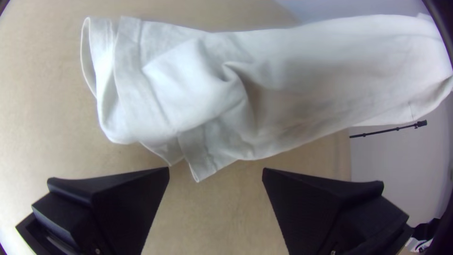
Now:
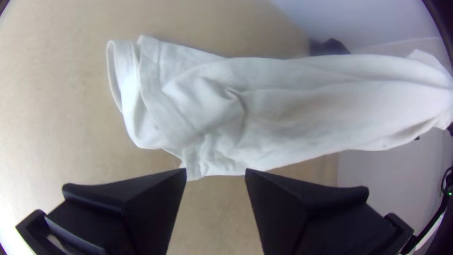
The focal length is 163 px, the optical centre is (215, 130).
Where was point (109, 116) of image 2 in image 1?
[84, 101]
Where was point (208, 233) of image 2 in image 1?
[213, 245]
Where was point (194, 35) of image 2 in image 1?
[183, 16]
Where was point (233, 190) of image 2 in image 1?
[241, 190]
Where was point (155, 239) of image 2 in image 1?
on the gripper
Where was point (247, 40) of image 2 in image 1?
[244, 24]
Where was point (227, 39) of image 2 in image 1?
[221, 21]
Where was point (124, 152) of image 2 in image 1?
[100, 143]
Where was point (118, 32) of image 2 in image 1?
[100, 16]
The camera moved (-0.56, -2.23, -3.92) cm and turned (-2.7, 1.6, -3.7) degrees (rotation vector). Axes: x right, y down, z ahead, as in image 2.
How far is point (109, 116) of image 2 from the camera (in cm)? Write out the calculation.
In image 1: (84, 101)
Lens distortion: too large to triangulate
Depth: about 13.7 cm
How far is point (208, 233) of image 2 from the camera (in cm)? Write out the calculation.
In image 1: (213, 245)
Lens distortion: too large to triangulate
Depth: about 18.8 cm
